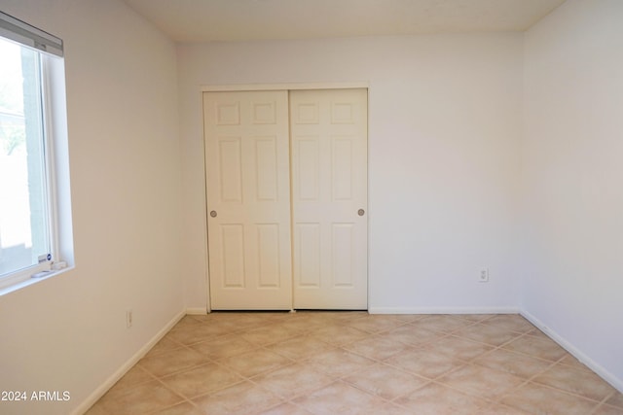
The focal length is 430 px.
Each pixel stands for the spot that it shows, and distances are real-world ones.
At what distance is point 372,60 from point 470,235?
1788 mm

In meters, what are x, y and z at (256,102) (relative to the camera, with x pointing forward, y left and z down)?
(3.88, 0.50, -0.95)

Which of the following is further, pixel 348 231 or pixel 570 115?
pixel 348 231

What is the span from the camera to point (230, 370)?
2.85 metres

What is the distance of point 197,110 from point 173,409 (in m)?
2.52

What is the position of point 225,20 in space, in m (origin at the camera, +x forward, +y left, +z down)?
(3.24, 0.65, -1.42)

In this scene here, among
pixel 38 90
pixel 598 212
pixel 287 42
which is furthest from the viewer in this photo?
pixel 287 42

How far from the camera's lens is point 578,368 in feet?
9.11

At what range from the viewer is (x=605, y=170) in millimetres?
2615

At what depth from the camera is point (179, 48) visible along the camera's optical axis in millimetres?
3826

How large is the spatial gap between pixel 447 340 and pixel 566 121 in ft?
5.98

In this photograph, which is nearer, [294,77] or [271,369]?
[271,369]

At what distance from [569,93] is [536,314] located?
177 centimetres

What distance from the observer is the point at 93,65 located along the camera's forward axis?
99.3 inches

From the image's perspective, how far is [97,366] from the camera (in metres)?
2.50

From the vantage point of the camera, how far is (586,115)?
110 inches

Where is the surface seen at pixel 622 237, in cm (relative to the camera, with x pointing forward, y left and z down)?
(247, -180, 17)

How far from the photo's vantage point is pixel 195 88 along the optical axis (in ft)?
12.6

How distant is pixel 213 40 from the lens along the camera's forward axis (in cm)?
374

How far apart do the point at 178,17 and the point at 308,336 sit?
2.63 metres

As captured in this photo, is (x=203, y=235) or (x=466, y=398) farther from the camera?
(x=203, y=235)

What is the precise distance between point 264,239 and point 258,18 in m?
1.89

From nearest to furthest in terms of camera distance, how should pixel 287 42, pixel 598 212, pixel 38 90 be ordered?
pixel 38 90 → pixel 598 212 → pixel 287 42
